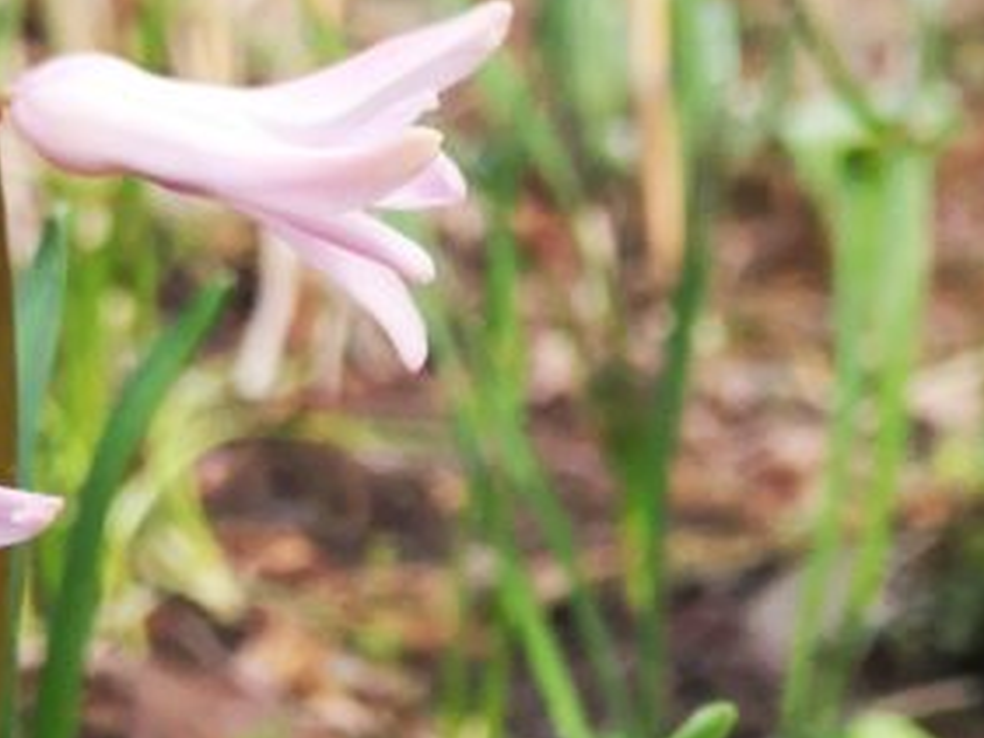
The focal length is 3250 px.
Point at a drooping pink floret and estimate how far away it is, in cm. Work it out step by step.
Location: (285, 148)
Edge pixels: (1, 106), (463, 180)
Apparent size = √((463 - 1)² + (180 - 106)²) = 468 px
Physical size ≈ 2.7 cm
Distance = focal length · physical size / apparent size = 3250 · 2.7 / 468 = 18.8 cm
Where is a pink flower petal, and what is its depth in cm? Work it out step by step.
Location: (390, 75)
Edge pixels: (274, 120), (513, 19)
Apparent size = √((513 - 274)² + (120 - 19)²) = 259 px
Physical size ≈ 1.5 cm
Distance = focal length · physical size / apparent size = 3250 · 1.5 / 259 = 18.8 cm
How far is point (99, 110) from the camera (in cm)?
19.0
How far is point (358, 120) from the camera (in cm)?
19.2
